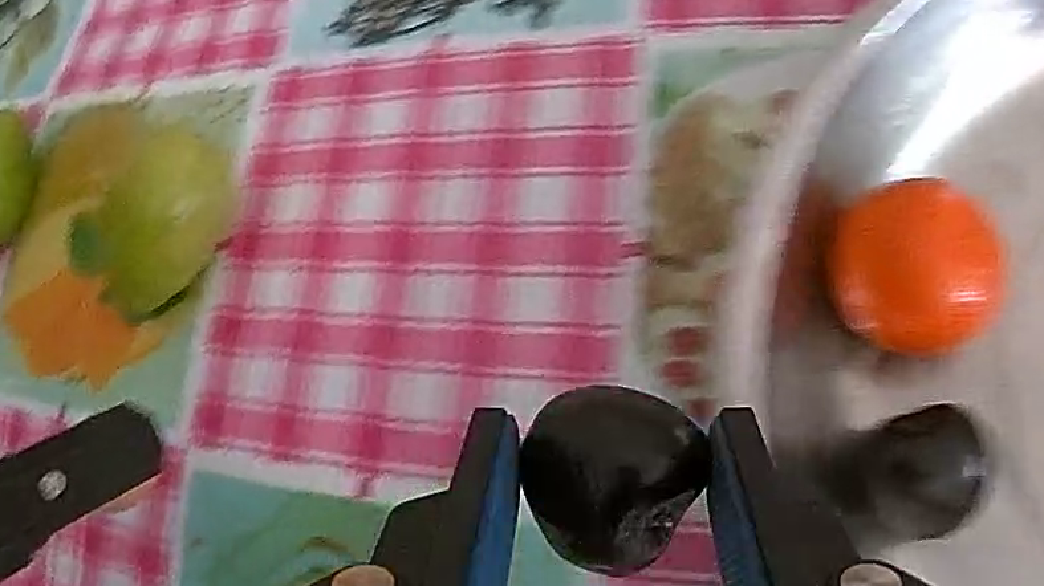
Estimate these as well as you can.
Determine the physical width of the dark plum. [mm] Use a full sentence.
The real width of the dark plum is roughly 26 mm.
